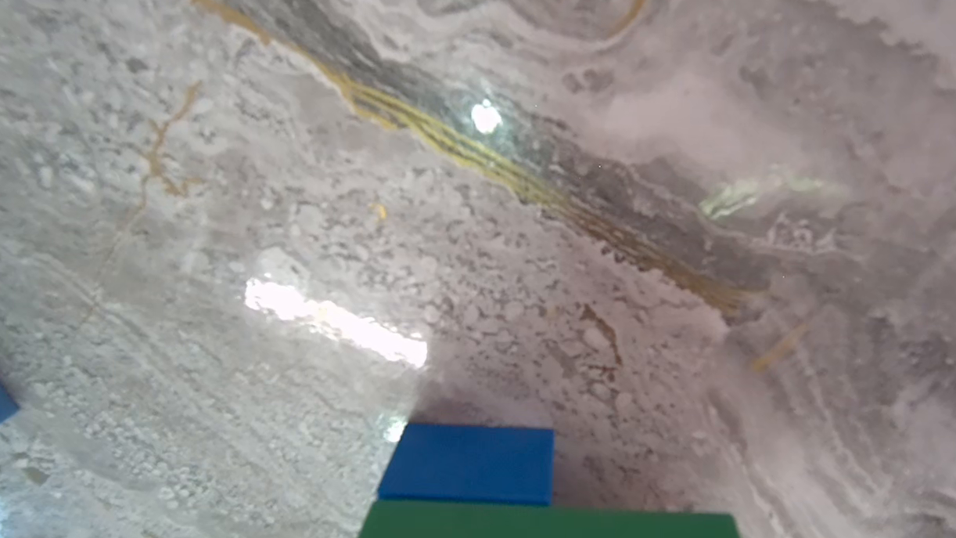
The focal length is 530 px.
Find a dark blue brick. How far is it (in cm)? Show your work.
Pixel: (468, 473)
Edge pixels: (390, 461), (552, 467)
Apparent span = √((552 - 390)² + (467 - 461)²) = 162 px
True span ≈ 3.2 cm
Depth = focal length × true span / apparent span = 530 × 3.2 / 162 = 10.5 cm
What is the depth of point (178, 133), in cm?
9.3
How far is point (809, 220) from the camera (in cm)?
9.2
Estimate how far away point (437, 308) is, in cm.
10.2
